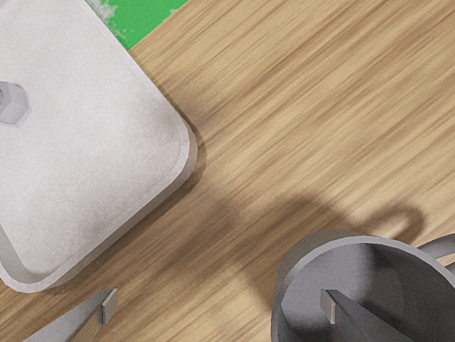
Does the nut appear on the left or right relative to the tool tip? Answer: Left
Give me the side offset to the spot at pixel x=60, y=125, measured from the fingertips. Answer: 13.5 centimeters left
What's the straight-line gap from fingertip to the tray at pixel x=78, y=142? Answer: Around 18.0 centimeters
How deep is the mug relative to the fingertips, in the gripper's pointing direction? Answer: Around 4.7 centimeters
So is the mug left of the fingers, or right of them? Answer: Right
How far is the spot at pixel x=305, y=25 in front of your fingers, counting only the direction they point? Answer: Around 9.8 centimeters
my fingertips and the spot at pixel x=357, y=269, less than 7 centimeters apart? Write 1 for yes and 0 for no. Answer: 0
